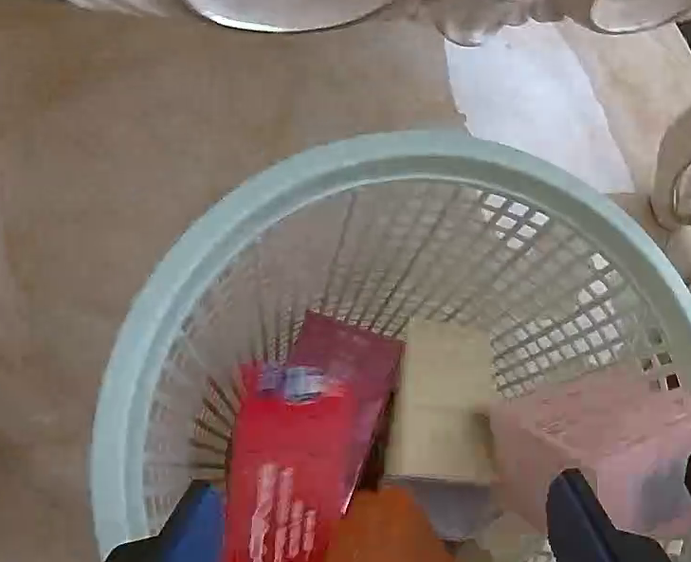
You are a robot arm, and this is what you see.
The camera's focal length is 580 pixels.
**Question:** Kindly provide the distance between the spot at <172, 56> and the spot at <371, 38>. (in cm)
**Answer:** approximately 18.6 cm

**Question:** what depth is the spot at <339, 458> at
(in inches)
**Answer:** approximately 9.4 in

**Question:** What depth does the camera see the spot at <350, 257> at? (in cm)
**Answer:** approximately 26.5 cm

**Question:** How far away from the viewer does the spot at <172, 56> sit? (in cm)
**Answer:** approximately 47.8 cm

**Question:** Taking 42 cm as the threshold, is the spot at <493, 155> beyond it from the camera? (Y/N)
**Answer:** N

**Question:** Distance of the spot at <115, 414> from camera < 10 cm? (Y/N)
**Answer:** N

